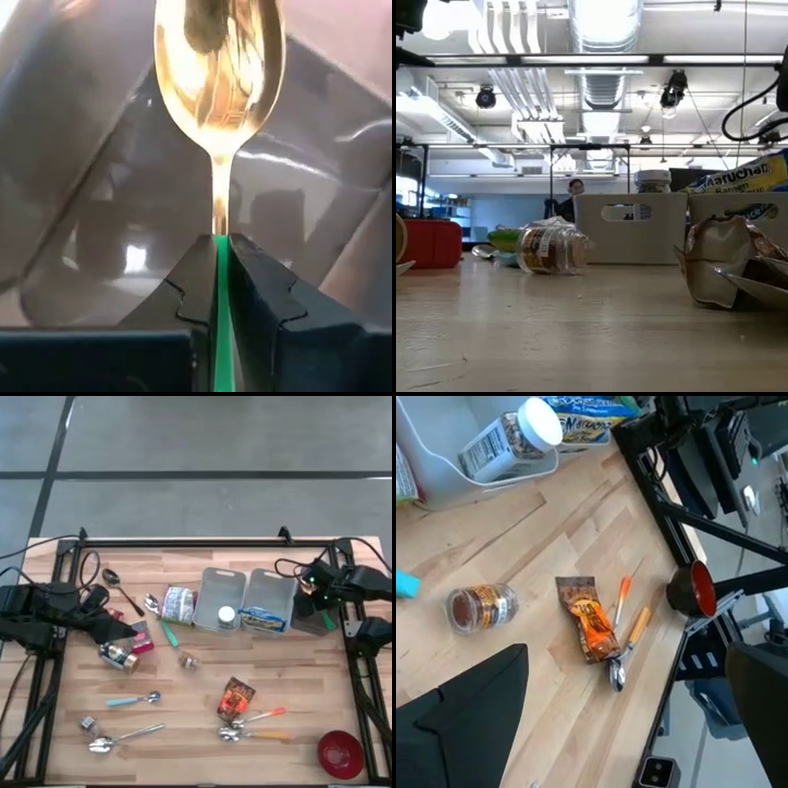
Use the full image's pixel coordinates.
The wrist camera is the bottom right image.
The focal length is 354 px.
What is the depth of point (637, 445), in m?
0.659
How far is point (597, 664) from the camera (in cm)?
47.4
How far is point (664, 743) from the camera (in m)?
2.085
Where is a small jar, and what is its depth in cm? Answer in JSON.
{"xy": [481, 607], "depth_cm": 30.4}
